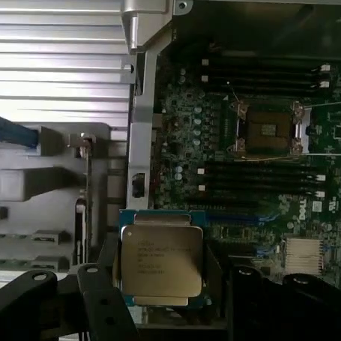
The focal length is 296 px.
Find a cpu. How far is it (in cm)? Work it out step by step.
Pixel: (163, 260)
Opposite edges: (160, 305), (162, 210)
Size in pixels = √((162 - 160)² + (305 - 210)²) = 95 px
Physical size ≈ 4.4 cm
Depth = focal length × physical size / size in pixels = 296 × 4.4 / 95 = 13.7 cm
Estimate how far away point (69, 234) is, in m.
0.400
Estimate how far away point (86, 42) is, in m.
0.408
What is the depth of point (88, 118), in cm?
40.9
